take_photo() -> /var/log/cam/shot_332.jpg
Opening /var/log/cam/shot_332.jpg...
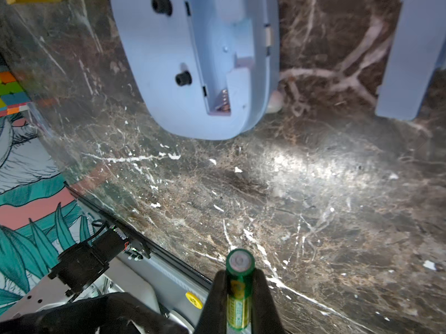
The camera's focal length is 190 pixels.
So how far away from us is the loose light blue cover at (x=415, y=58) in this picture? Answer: About 7.6 centimetres
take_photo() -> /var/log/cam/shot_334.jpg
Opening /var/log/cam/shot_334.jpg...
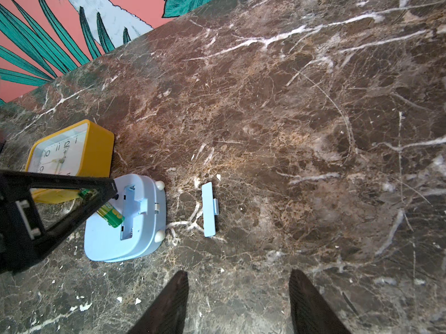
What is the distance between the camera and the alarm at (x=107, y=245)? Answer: About 21.6 centimetres
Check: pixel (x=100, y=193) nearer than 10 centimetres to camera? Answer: No
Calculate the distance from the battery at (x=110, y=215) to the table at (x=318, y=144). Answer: About 23.0 centimetres
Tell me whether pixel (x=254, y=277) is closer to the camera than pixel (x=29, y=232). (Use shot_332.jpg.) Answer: Yes
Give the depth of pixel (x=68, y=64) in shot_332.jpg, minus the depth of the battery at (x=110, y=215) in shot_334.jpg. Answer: 5.4 centimetres
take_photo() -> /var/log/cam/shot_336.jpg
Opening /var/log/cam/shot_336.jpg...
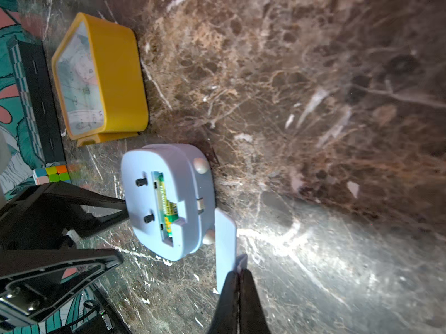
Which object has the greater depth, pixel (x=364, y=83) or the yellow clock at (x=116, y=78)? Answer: The yellow clock at (x=116, y=78)
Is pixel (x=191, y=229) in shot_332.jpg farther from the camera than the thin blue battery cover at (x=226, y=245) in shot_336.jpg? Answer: Yes
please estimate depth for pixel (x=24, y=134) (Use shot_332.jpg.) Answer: About 56.7 centimetres
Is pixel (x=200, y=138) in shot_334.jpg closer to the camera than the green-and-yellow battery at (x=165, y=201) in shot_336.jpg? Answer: No
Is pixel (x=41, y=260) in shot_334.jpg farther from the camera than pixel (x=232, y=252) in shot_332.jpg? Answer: Yes
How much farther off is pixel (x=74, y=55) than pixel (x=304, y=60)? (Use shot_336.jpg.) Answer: About 12.9 centimetres
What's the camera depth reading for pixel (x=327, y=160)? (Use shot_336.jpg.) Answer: About 10.2 centimetres
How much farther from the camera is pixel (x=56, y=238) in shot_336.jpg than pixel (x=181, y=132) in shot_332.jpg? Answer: 7.2 centimetres
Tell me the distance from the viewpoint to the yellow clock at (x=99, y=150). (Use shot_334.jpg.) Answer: About 30.6 centimetres
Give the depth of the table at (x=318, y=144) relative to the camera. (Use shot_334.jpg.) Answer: About 19.4 centimetres
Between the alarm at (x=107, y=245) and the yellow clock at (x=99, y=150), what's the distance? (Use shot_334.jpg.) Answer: About 15.3 centimetres
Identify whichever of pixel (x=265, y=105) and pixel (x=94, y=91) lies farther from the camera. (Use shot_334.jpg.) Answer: Pixel (x=94, y=91)
